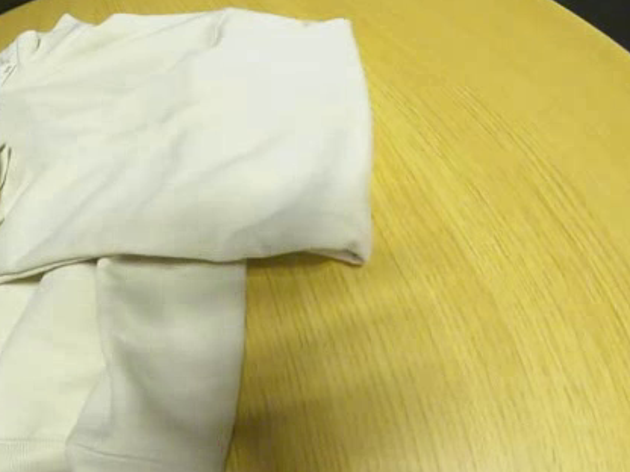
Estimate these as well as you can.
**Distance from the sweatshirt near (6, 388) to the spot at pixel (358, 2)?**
The distance is about 432 mm.

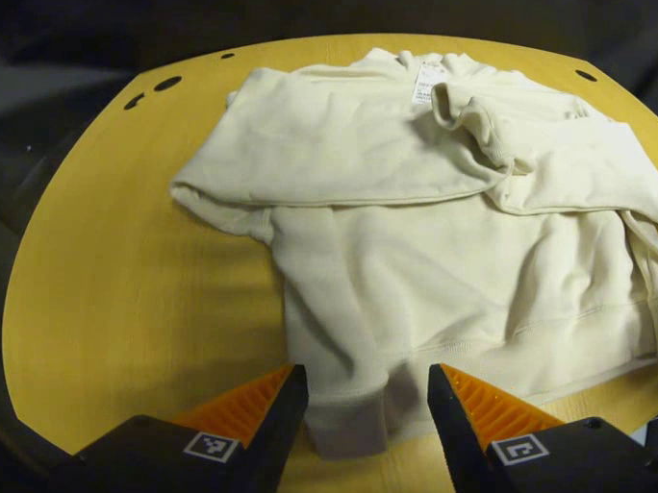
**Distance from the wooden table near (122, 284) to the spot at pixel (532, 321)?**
The distance is about 305 mm.

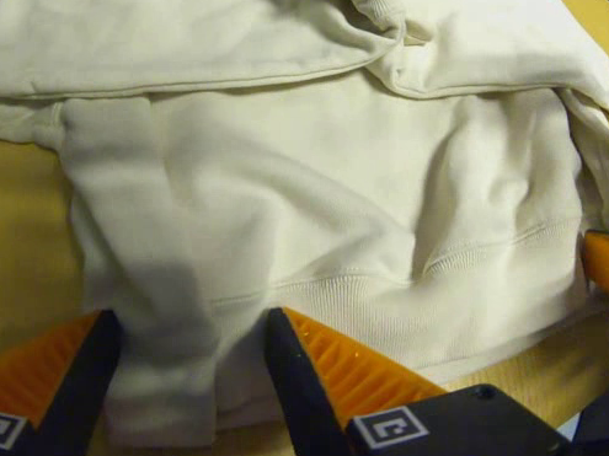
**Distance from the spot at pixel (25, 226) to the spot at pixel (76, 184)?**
The distance is about 35 mm.

